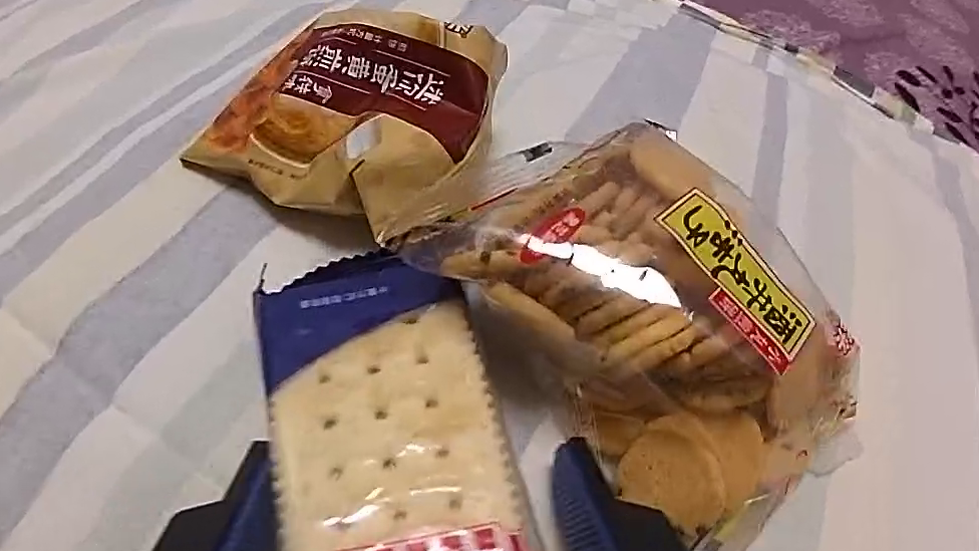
Question: What's the grasp width for the brown-gold snack bag at (368, 105)? (in cm)
Answer: Something like 6.9 cm.

